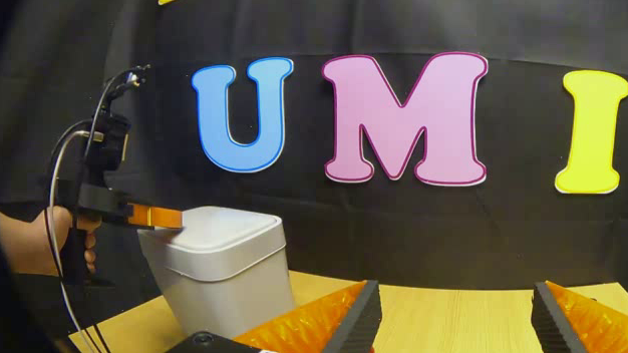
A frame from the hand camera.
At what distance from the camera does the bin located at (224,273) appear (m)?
Looks like 0.401 metres.
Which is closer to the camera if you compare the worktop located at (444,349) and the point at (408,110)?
The worktop located at (444,349), I think.
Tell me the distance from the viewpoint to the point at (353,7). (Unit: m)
The point at (353,7) sits about 0.644 metres away.
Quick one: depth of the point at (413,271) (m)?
Approximately 0.710 metres.
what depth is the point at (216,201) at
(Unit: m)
0.916 metres.
